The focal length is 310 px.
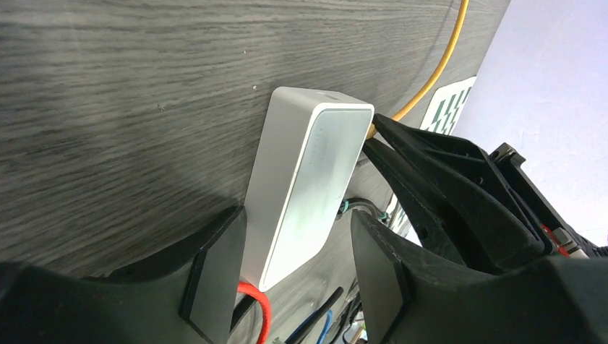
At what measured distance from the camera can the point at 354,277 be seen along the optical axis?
52.9cm

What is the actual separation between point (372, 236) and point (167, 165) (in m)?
0.072

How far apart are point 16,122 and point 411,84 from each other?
0.947 ft

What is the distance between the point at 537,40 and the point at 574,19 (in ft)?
0.178

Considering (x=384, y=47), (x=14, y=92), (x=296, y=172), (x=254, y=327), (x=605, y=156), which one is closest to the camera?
(x=14, y=92)

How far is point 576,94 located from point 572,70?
0.045m

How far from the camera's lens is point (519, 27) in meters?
0.584

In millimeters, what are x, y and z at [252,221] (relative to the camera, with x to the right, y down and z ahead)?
(-25, 24, 151)

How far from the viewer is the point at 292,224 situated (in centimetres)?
15.3

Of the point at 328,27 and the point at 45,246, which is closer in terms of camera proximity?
the point at 45,246

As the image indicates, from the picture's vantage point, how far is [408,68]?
0.263 m

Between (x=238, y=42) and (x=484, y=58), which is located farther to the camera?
(x=484, y=58)

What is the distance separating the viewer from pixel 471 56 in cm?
49.0

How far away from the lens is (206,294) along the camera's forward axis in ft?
0.284

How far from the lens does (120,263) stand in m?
0.106

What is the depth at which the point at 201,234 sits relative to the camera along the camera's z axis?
0.104 m

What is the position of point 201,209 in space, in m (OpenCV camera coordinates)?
(-0.042, 0.015, 0.128)

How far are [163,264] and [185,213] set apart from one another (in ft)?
0.151

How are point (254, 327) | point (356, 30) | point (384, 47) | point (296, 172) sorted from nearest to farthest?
point (296, 172), point (356, 30), point (384, 47), point (254, 327)

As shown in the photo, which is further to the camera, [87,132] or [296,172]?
[296,172]

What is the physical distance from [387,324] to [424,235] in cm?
12.4

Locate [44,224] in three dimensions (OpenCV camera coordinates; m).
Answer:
(-0.067, 0.014, 0.080)

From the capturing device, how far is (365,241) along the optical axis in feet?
0.368
